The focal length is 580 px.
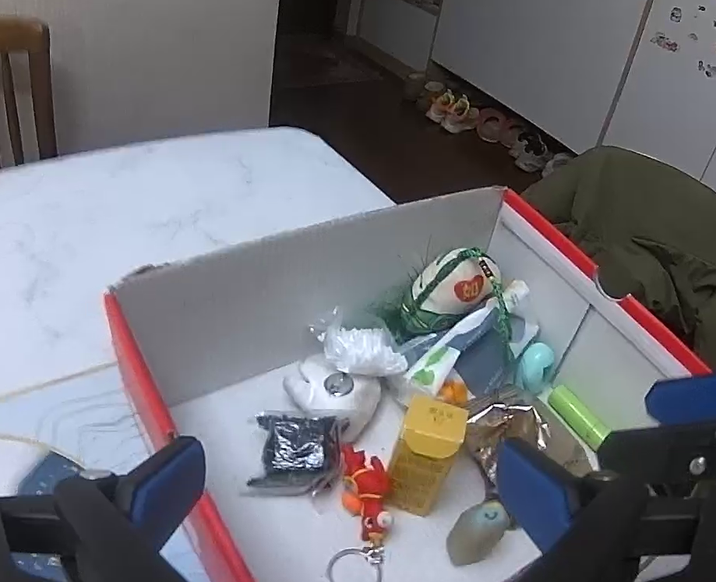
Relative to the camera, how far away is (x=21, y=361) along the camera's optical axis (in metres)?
0.347

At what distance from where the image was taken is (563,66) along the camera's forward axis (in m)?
1.929

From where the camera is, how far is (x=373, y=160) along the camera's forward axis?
2.108m

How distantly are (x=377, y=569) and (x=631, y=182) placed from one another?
1.981 ft

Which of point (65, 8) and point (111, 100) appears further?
point (111, 100)

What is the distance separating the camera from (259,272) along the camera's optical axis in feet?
1.045

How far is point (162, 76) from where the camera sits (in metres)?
1.181

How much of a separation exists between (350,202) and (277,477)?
0.304 metres

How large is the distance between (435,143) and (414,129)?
12.5cm

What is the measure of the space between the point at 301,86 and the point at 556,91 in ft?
3.707

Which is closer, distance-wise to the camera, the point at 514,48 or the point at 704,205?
the point at 704,205

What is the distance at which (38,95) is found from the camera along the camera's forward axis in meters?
0.914

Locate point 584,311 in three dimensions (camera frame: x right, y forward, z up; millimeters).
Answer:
(146, 355, -12)

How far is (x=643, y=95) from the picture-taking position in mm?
1691

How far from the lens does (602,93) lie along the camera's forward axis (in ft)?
5.994

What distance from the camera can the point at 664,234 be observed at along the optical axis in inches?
26.05

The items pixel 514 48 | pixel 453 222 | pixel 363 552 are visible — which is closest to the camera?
pixel 363 552

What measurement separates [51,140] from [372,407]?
37.31 inches

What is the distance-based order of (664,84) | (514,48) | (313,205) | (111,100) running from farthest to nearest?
(514,48) → (664,84) → (111,100) → (313,205)

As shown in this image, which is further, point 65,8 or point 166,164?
point 65,8

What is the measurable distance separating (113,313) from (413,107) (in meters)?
2.409

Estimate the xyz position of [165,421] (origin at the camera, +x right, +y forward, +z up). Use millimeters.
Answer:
(-77, 219, -52)

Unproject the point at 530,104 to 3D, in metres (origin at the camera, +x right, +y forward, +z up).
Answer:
(0.674, 2.133, 0.733)
